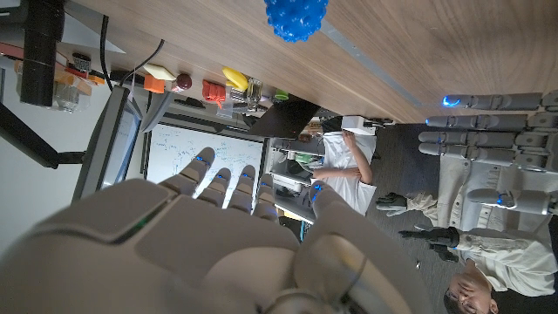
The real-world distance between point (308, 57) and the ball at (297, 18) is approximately nineteen centimetres.
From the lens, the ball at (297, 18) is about eighteen centimetres away.
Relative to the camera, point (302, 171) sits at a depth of two hundred thirty-four centimetres.
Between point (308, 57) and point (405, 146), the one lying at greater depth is point (405, 146).
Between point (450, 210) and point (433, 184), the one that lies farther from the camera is point (433, 184).
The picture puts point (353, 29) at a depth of twenty-six centimetres.
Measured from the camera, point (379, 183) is one hundred ninety centimetres away.
